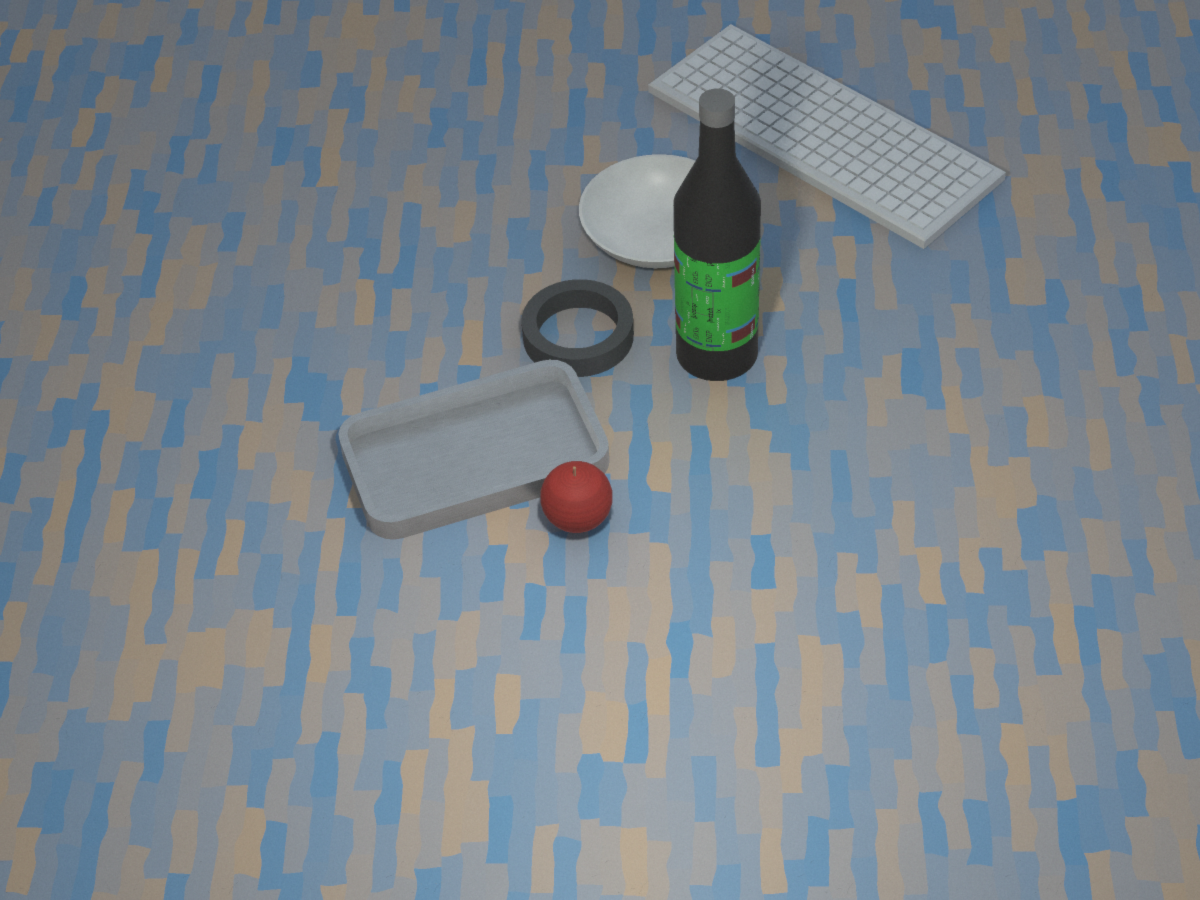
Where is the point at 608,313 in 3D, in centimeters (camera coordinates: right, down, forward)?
(0.8, -12.9, 210.6)

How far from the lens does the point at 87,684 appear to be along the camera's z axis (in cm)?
185.3

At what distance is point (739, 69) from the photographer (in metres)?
2.313

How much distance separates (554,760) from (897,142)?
0.784 meters

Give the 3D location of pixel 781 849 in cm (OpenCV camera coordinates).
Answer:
(14.0, 30.8, 172.5)

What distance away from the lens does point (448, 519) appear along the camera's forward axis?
76.58 inches

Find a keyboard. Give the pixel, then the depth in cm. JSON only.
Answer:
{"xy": [833, 136], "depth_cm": 223.9}

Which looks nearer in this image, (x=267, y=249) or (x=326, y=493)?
(x=326, y=493)

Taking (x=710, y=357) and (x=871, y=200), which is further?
(x=871, y=200)

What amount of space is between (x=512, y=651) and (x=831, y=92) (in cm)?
74.8

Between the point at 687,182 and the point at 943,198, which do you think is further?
the point at 943,198

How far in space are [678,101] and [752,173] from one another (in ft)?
0.403

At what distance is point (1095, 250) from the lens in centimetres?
214.2

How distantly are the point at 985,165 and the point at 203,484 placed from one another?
82.3cm

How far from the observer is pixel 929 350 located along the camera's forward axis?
2.064 metres

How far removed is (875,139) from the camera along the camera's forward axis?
7.327 ft

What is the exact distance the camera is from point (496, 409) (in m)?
2.033

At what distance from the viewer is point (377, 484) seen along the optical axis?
1.980m
